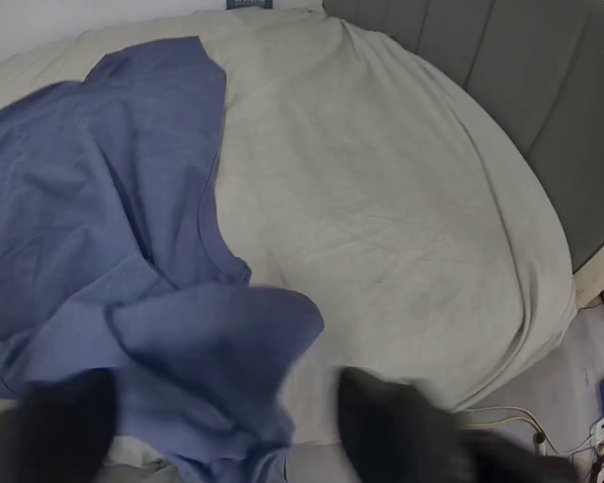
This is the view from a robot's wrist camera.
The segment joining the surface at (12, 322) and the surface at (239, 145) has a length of 28.2 cm.
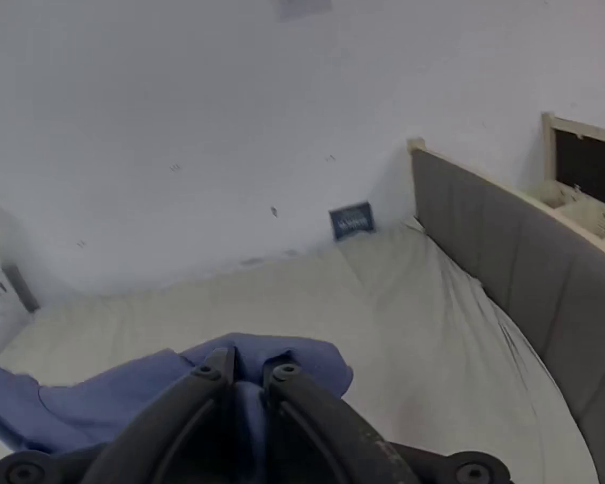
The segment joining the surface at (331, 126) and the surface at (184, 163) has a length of 60.2 cm.
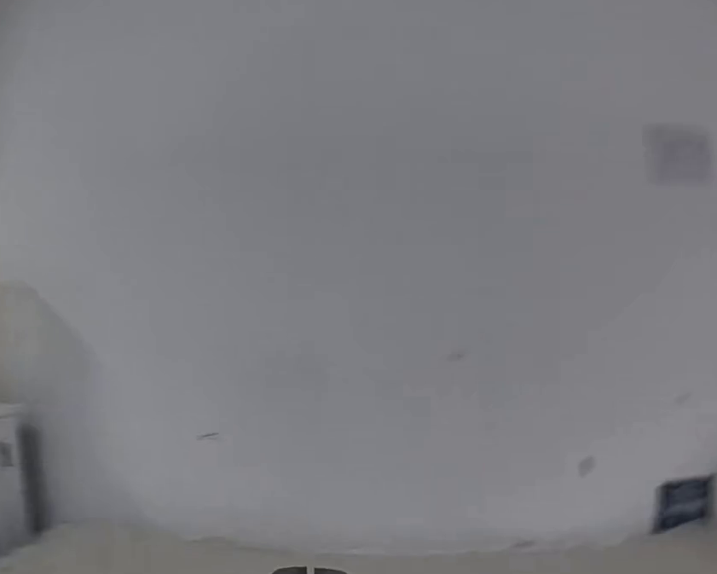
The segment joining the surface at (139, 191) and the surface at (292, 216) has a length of 47.8 cm.
